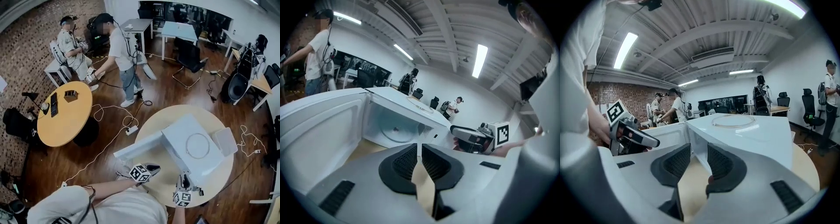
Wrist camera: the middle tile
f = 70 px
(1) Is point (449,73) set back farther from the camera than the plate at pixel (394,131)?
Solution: Yes.
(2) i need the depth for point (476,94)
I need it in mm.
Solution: Looks like 2154 mm.
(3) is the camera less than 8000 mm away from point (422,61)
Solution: Yes.
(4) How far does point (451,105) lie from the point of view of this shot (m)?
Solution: 2.220 m, roughly.
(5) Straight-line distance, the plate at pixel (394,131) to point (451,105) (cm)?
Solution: 225.9 cm
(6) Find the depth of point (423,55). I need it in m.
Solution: Roughly 2.669 m.
